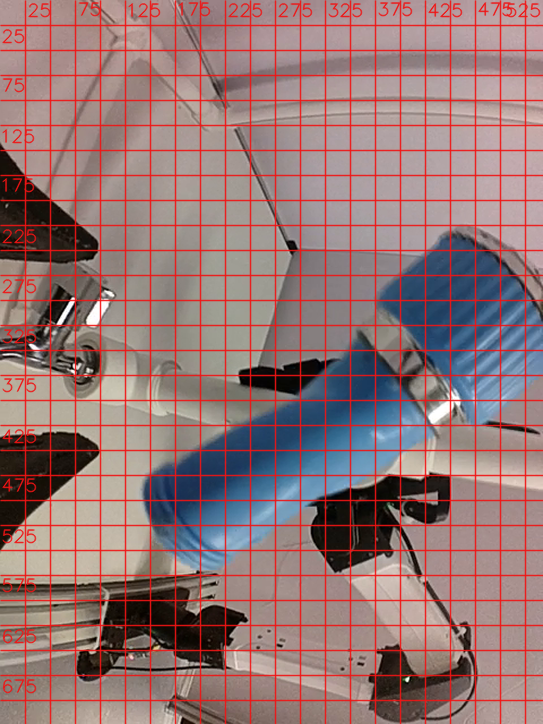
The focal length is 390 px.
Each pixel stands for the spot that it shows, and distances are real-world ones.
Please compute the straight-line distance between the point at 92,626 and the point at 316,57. 831 millimeters
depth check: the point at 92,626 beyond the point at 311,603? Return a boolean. false
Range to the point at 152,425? 482 millimeters
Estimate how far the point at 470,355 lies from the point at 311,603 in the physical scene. 671 millimeters
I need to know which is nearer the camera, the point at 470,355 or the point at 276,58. the point at 470,355
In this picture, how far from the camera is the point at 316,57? 447 millimeters
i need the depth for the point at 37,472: 64 millimeters
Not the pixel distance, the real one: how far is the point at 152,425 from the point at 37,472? 441 millimeters
